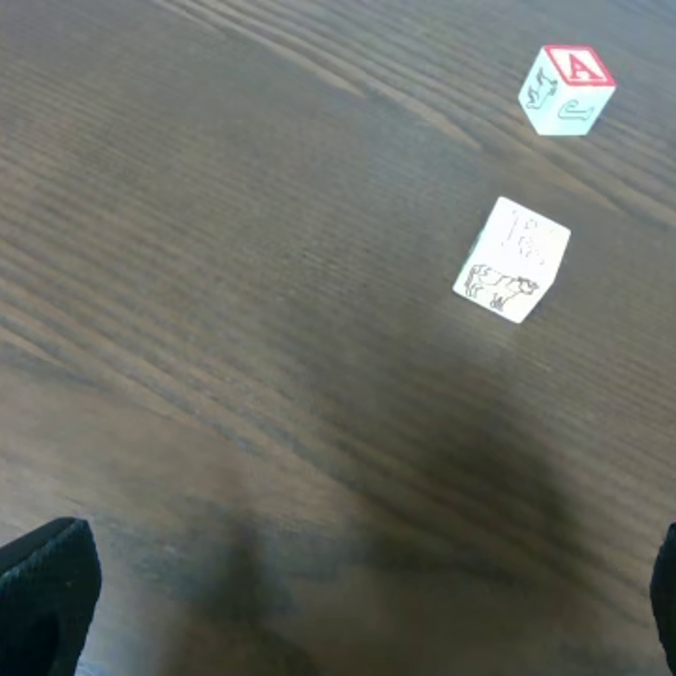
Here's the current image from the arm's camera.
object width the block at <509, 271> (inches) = 1.2
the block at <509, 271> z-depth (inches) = 8.6
